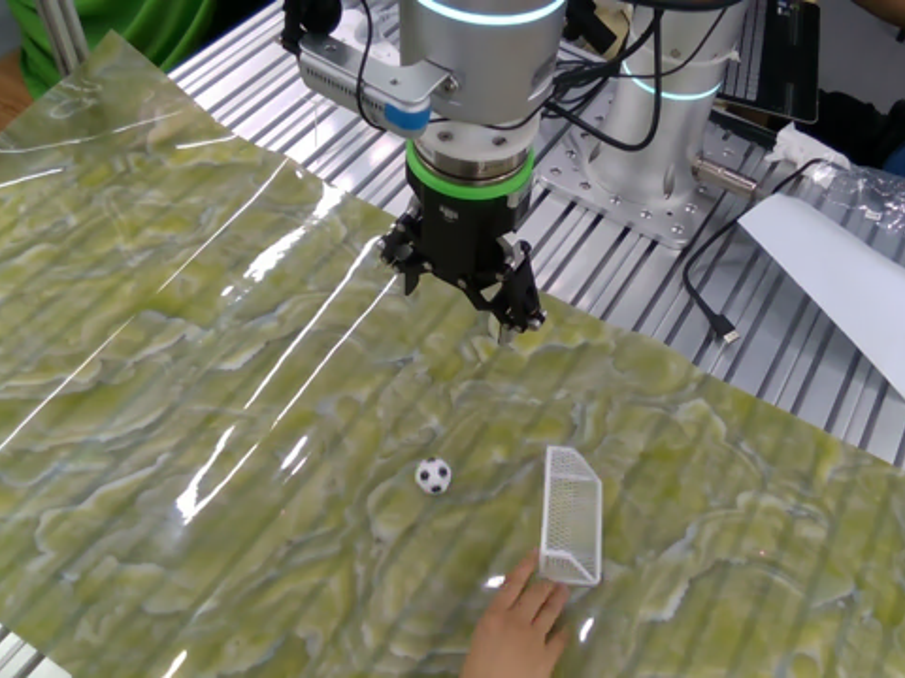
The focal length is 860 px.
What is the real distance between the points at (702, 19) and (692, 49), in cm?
3.8
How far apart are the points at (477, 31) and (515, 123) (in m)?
0.07
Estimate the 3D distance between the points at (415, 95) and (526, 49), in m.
0.08
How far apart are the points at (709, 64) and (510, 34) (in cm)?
57.8
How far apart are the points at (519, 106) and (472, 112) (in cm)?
2.9
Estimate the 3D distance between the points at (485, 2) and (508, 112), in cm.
7.8
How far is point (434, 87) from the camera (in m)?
0.51
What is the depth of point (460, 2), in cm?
45.5
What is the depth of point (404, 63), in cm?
52.1
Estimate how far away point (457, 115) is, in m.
0.52
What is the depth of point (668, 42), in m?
0.97
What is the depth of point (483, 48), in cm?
47.9
